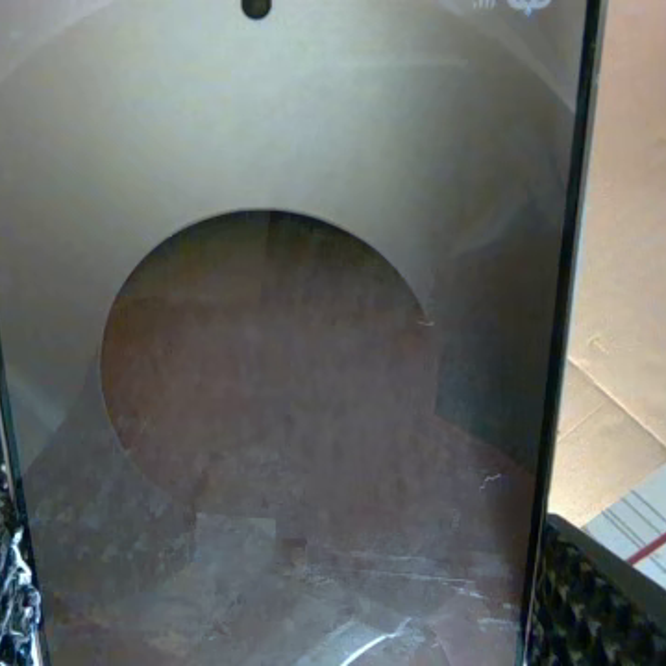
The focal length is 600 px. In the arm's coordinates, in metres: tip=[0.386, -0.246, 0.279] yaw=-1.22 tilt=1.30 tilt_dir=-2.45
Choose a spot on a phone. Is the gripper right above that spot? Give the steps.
Phone: at (276, 172)
Where the gripper would land: (288, 546)
Offset right in the picture ≈ 0.042 m
Offset up in the picture ≈ 0.018 m
Picture right, in the arm's axes = (cos(yaw), sin(yaw)) = (cos(-1.22), sin(-1.22)) = (0.344, -0.939)
Picture up, in the arm's axes = (-sin(yaw), cos(yaw)) = (0.939, 0.344)
Move = offset right * picture right + offset up * picture up = 0.042 * (0.344, -0.939) + 0.018 * (0.939, 0.344) = (0.031, -0.033) m
Target = tip + move = (0.386, -0.246) + (0.031, -0.033) = (0.417, -0.279) m
Distance to move = sqrt(0.031^2 + (-0.033)^2) = 0.045 m
Lined up (within 0.02 m)? 0.045 >= 0.02, so no
